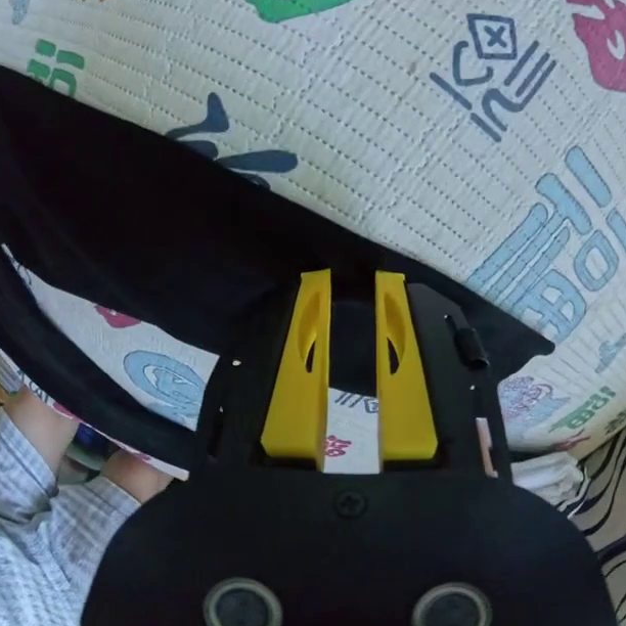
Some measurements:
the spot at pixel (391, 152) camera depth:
149 mm
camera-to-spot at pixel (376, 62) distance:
119 mm
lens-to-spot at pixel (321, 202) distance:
173 mm
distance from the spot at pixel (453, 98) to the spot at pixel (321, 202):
104 mm
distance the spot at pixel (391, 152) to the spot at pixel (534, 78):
110 mm
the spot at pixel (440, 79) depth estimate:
119 mm
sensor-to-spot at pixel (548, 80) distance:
101 mm
